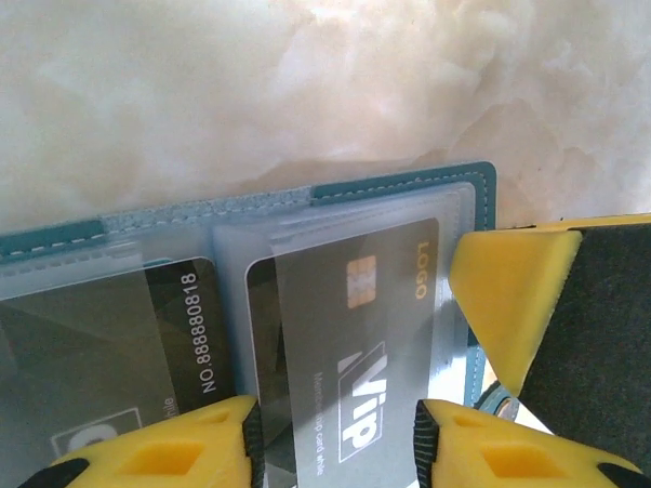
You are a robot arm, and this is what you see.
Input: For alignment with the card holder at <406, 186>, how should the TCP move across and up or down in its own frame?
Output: Right 1.6 cm / up 4.1 cm
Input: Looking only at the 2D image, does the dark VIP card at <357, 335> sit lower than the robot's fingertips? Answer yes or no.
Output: No
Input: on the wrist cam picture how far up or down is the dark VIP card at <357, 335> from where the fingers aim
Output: Up 1.1 cm
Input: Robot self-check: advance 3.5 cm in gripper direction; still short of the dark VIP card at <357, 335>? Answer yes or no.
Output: No
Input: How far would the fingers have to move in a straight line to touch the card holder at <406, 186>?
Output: ~5.9 cm
